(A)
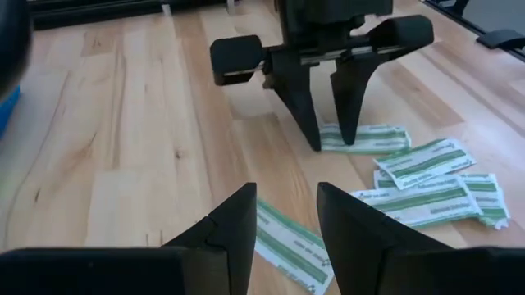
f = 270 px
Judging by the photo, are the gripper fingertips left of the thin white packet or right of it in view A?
Left.
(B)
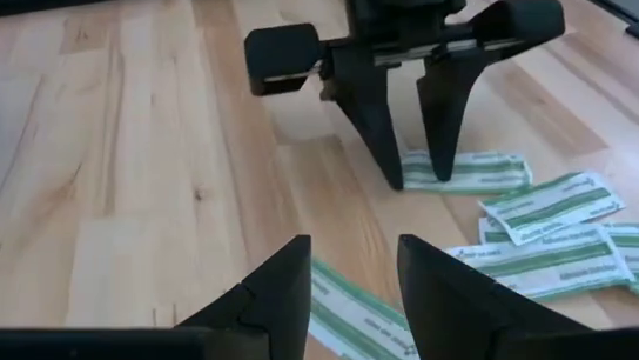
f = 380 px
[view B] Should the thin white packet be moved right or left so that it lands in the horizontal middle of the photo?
Left.
